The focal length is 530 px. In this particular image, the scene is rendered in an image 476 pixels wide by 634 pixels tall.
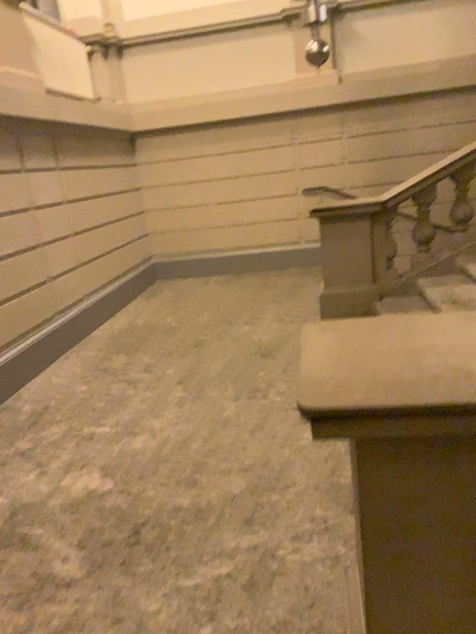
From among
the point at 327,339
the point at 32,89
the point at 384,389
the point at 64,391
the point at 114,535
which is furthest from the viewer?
the point at 32,89

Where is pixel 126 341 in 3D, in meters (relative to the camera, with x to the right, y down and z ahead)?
(-0.94, 0.27, 4.47)

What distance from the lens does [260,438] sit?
8.81 feet

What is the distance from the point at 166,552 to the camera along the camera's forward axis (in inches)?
77.4

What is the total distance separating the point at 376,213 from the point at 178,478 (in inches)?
111

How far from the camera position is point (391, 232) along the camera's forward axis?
4336 millimetres

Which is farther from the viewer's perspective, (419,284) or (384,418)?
(419,284)

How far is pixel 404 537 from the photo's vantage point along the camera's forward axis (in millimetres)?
1049

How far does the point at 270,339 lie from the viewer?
13.5 feet

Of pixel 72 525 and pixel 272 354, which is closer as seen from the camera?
pixel 72 525

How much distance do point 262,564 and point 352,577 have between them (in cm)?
35

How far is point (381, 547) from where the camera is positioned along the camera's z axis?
106 cm

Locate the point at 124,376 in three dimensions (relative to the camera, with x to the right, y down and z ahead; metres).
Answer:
(-0.80, 0.47, 3.74)

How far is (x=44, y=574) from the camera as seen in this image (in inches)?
76.1

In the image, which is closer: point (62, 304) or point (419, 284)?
point (419, 284)

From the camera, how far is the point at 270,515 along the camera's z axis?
210 cm

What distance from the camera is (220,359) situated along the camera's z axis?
12.6ft

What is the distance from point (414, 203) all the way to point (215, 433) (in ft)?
8.49

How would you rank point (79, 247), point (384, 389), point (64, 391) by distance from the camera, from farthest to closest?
point (79, 247) > point (64, 391) > point (384, 389)

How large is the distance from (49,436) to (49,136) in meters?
2.80

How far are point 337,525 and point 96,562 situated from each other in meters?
0.90

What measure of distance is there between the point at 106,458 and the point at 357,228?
2704 millimetres

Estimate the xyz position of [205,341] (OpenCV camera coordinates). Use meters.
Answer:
(-0.25, 0.25, 4.23)
